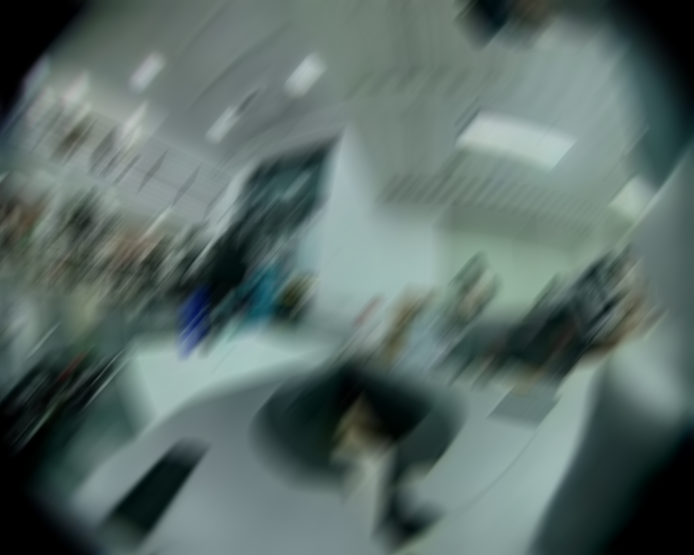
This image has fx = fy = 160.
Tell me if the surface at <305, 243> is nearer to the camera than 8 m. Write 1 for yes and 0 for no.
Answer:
1
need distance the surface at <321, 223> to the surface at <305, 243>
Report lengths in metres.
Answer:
0.74 m
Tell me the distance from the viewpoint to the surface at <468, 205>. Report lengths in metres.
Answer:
2.38 m
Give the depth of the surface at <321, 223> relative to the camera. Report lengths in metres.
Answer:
3.33 m
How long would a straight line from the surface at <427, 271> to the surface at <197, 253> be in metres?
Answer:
3.10 m
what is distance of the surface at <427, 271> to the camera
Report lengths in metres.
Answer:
2.60 m
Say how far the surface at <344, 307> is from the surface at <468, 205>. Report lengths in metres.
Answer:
2.89 m
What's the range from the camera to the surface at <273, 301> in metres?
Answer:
2.57 m
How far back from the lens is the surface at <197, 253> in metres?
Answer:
1.24 m
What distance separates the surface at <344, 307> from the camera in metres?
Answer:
2.86 m
